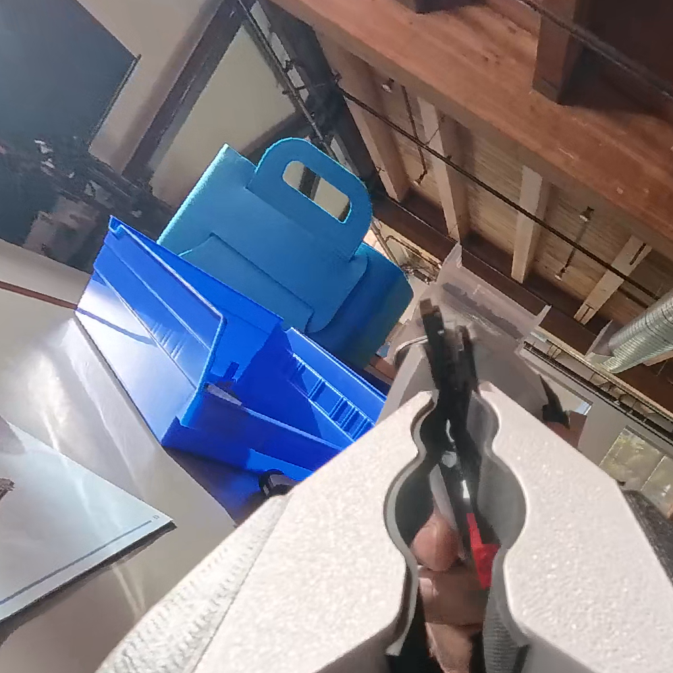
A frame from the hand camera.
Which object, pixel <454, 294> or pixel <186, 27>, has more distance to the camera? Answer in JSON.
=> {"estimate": "pixel <186, 27>"}
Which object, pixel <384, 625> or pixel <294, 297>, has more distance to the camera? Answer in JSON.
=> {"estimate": "pixel <294, 297>"}
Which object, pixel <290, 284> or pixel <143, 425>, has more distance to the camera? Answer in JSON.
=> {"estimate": "pixel <290, 284>"}
